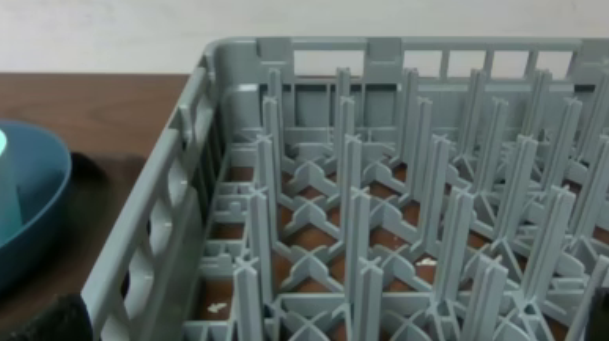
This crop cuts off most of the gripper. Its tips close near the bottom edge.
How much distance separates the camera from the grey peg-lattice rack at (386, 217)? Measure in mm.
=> The camera is 364 mm from the grey peg-lattice rack.
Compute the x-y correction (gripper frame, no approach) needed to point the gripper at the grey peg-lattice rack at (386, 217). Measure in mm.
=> The in-plane displacement from the gripper axis to the grey peg-lattice rack at (386, 217) amounts to 40 mm to the right and 126 mm down.
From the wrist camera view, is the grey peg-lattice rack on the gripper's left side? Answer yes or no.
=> No.
